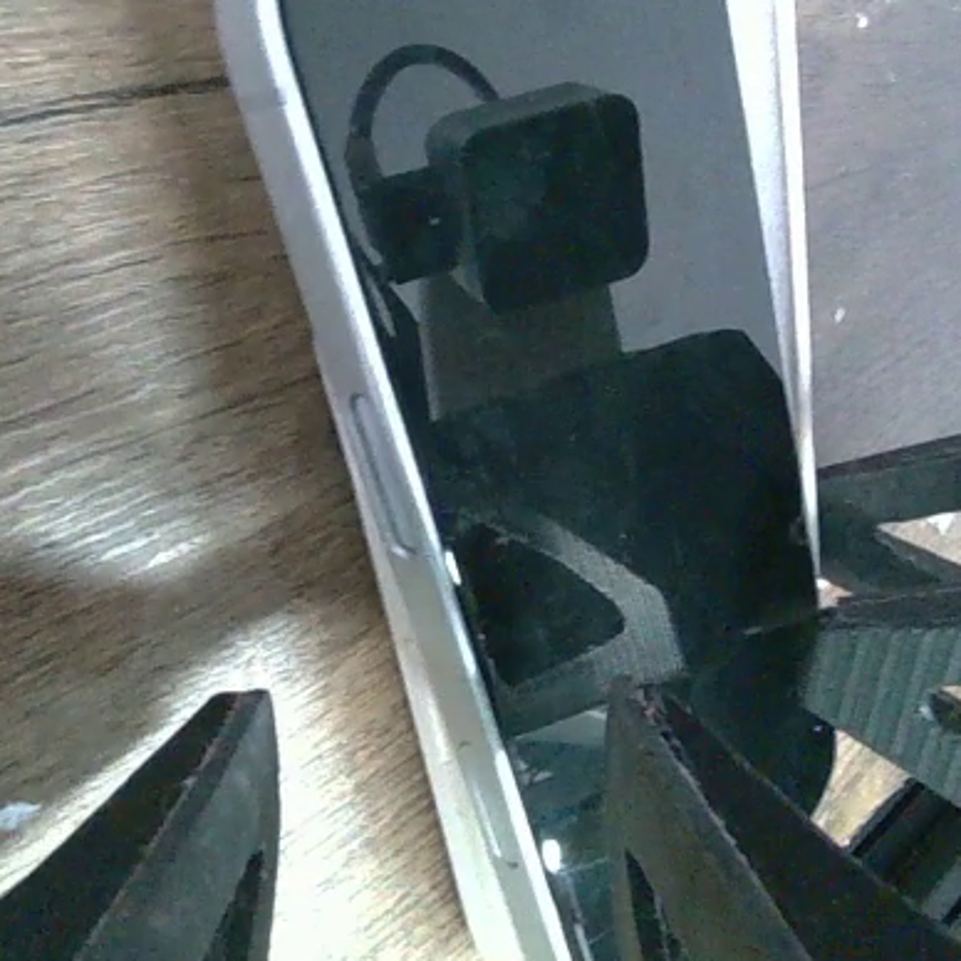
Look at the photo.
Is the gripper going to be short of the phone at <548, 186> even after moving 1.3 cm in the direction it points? yes
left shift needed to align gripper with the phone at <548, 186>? no
